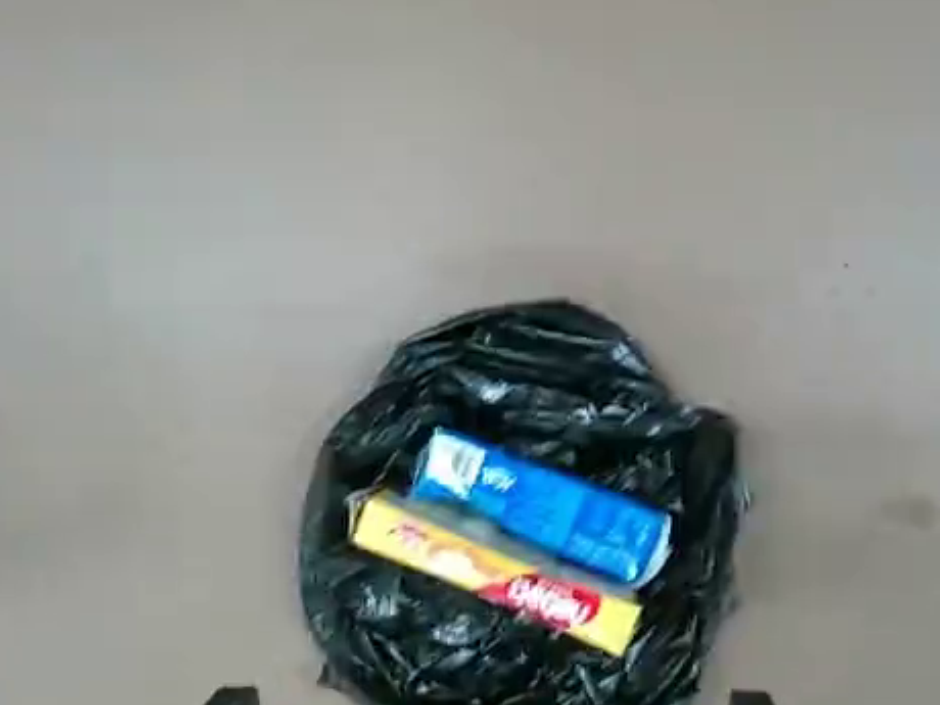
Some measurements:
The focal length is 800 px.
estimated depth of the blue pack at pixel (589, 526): 56.0cm
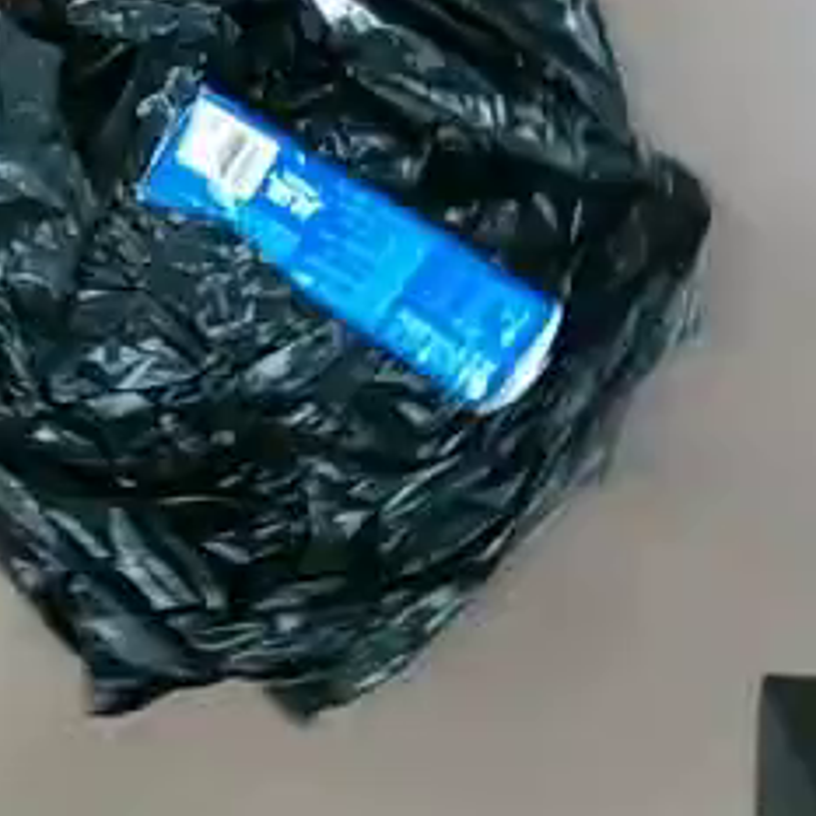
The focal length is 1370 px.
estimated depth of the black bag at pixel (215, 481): 64.2cm
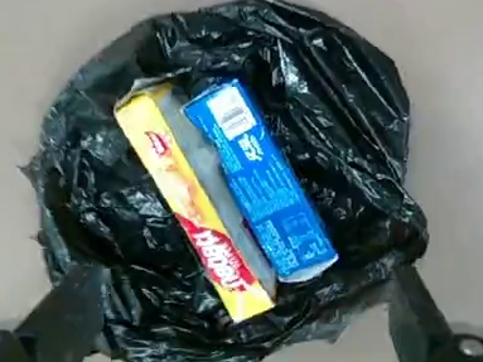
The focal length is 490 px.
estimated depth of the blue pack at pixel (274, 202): 40.7cm
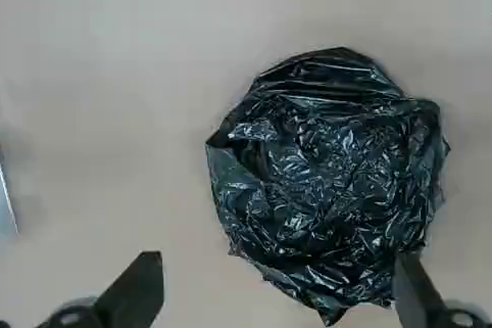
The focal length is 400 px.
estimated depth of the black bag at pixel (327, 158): 56.8cm
